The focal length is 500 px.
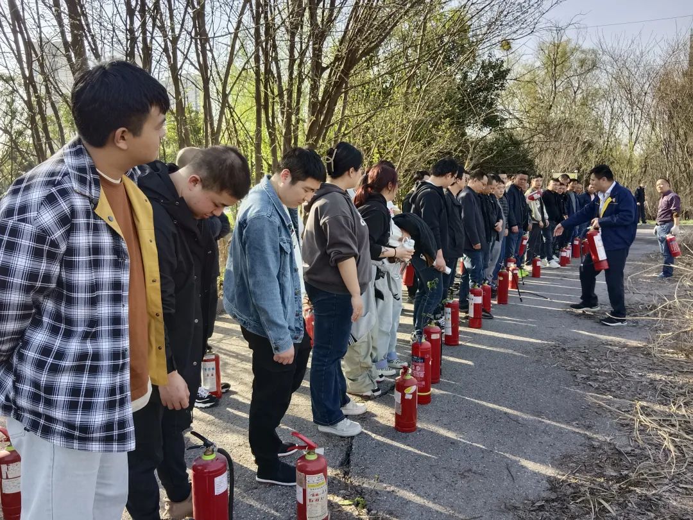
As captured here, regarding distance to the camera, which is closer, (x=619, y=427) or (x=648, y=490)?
(x=648, y=490)

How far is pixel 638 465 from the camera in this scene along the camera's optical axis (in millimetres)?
3529

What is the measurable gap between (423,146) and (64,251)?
10249 millimetres

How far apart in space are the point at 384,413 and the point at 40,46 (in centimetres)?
543

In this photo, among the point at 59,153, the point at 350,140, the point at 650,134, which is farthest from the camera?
the point at 650,134

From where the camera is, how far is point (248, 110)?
8.13m

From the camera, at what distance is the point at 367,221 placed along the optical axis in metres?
4.58

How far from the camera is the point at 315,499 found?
2637 millimetres

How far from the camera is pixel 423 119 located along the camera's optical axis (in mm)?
9367

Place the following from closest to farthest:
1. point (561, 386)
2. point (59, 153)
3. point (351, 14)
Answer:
1. point (59, 153)
2. point (561, 386)
3. point (351, 14)

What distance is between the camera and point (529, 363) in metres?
5.66

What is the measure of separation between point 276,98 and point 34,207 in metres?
6.51

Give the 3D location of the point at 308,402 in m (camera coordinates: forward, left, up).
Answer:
(4.53, 0.35, -1.29)

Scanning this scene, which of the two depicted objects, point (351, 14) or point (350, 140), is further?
point (350, 140)

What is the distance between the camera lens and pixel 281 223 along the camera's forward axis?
2.97 m

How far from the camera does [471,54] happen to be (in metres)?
8.69

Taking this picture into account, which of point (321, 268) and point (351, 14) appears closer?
point (321, 268)

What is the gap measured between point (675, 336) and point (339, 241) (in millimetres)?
4674

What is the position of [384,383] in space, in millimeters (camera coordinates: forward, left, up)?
(4984, -382, -1237)

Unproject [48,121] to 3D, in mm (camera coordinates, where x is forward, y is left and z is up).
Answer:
(6152, 3684, 1717)

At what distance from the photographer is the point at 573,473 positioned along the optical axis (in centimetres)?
343

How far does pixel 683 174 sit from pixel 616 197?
1849 centimetres

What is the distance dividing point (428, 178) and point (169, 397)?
516 centimetres
